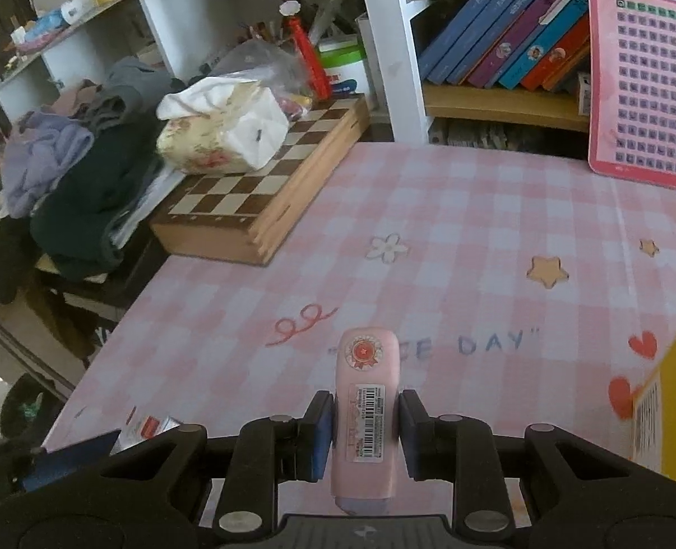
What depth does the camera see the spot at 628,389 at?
223 millimetres.

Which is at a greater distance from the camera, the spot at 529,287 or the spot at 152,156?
The spot at 152,156.

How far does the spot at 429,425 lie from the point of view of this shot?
97 millimetres.

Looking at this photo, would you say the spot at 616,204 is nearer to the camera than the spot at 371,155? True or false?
True.

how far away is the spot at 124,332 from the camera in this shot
381 millimetres.

